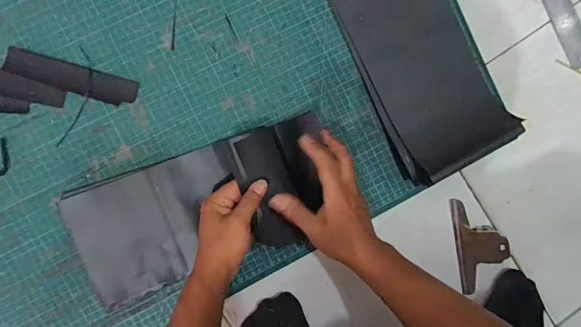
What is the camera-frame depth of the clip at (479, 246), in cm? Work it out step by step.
Edge pixels: (456, 198), (470, 294)
Actual size across the line of sight: about 13.9 cm
Size in pixels = sqrt((470 - 456)^2 + (294 - 198)^2) = 97 px
Focal length: about 370 px
Distance = focal length * actual size / size in pixels = 370 * 13.9 / 97 = 53.0 cm
